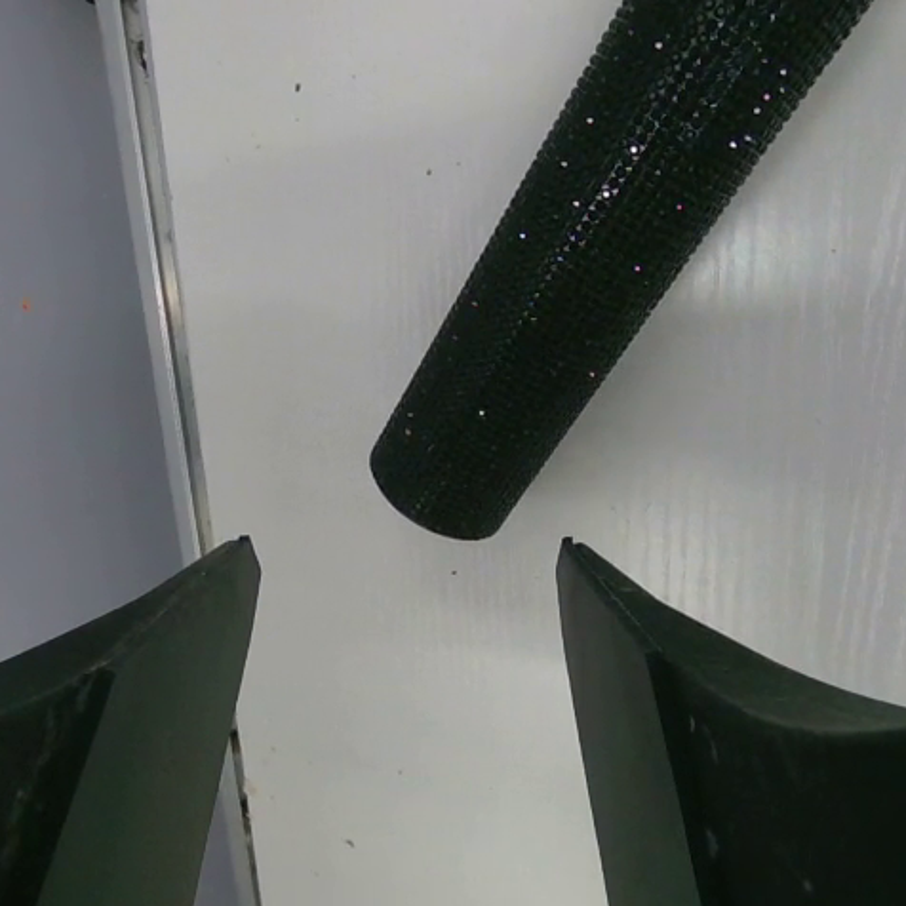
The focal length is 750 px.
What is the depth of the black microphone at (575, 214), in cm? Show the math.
Physical size: about 3.7 cm
Edge pixels: (523, 177), (672, 283)
Size in the image = sqrt((672 - 523)^2 + (283 - 177)^2) = 183 px
Distance = focal length * physical size / size in the image = 750 * 3.7 / 183 = 15.2 cm
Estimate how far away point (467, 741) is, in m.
0.236
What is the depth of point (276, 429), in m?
0.237
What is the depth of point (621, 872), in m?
0.100
